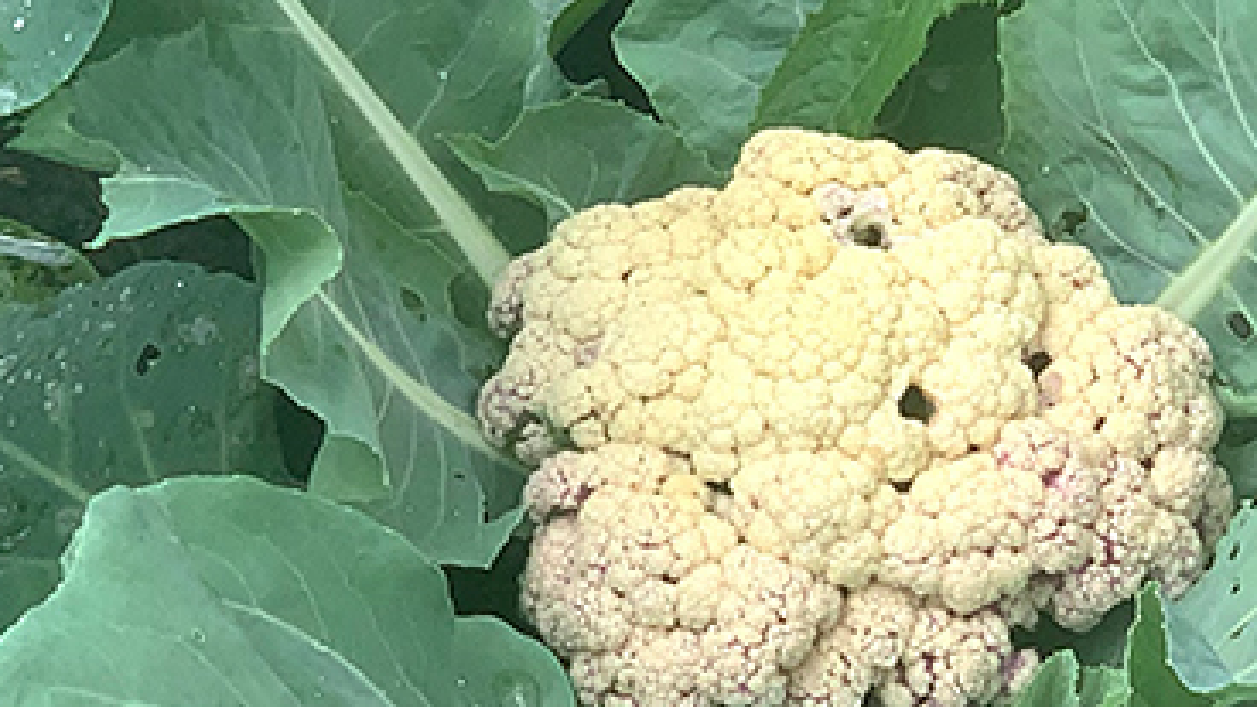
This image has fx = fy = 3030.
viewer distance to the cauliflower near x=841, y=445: 75.6 centimetres
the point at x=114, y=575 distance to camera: 63.7 centimetres
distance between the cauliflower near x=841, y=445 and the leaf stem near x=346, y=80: 16.5 centimetres
